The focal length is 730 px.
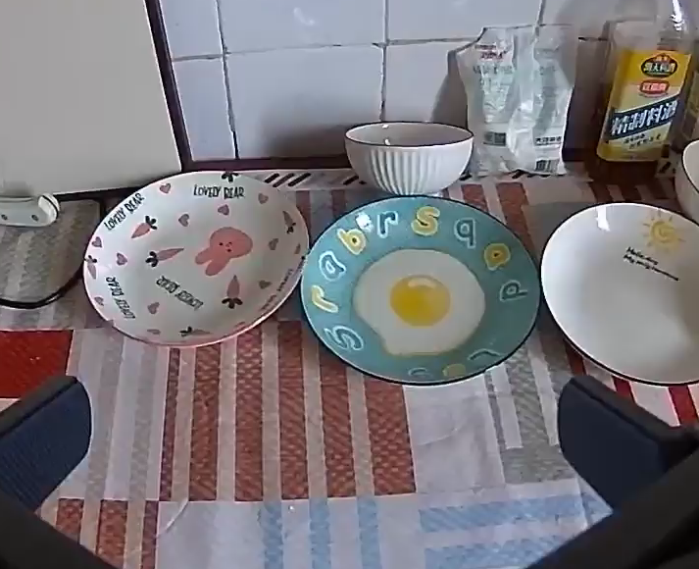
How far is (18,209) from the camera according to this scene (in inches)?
26.01

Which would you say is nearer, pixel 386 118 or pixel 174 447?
pixel 174 447

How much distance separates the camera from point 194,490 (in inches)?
20.44

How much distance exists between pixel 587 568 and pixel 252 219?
62.4 cm

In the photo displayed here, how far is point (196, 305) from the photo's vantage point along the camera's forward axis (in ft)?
2.031

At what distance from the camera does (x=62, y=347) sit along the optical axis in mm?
597

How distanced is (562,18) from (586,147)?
0.524 ft

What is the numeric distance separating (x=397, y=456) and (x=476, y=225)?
0.229m

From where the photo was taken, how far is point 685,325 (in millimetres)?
602

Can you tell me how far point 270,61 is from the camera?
661 millimetres

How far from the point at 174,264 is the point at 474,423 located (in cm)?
30.0

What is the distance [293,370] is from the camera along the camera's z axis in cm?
58.6

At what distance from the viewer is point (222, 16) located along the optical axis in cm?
61.7

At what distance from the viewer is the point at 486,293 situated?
627 mm

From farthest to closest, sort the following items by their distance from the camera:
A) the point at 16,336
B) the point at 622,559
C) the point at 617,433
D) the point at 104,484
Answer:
the point at 16,336 → the point at 104,484 → the point at 617,433 → the point at 622,559

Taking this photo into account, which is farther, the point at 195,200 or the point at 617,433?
the point at 195,200

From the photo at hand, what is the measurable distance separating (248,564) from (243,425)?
0.373 ft

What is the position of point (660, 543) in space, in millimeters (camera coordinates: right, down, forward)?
(34, 29, 71)

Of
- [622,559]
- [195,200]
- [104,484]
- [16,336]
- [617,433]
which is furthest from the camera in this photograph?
[195,200]

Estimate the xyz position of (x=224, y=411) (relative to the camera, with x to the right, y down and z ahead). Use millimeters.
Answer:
(-97, 100, 562)

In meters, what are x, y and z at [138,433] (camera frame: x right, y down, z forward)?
(-0.163, 0.118, 0.548)

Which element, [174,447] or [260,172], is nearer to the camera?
[174,447]

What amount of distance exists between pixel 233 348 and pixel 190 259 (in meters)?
0.106
